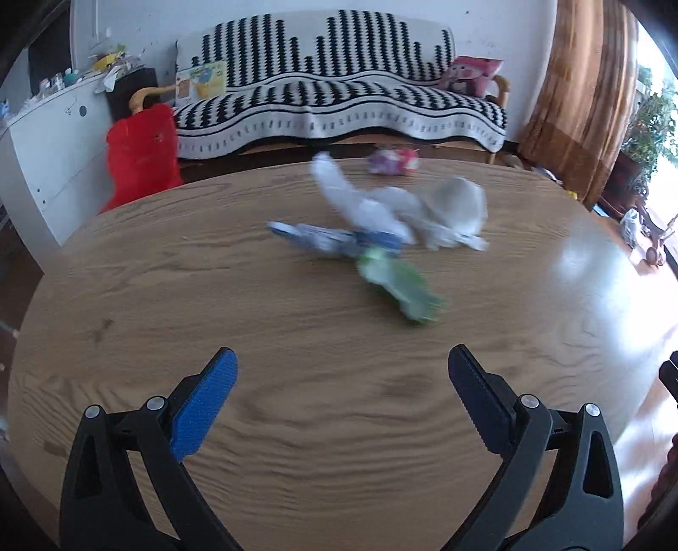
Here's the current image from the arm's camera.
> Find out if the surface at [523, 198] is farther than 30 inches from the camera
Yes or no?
no
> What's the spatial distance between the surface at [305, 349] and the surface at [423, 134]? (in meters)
around 0.976 meters
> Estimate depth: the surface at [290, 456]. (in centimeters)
around 14.4 centimeters
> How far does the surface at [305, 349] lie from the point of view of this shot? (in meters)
around 0.199 meters
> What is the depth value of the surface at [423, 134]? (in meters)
around 0.874 meters
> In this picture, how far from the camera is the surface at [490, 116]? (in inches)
around 33.3 inches
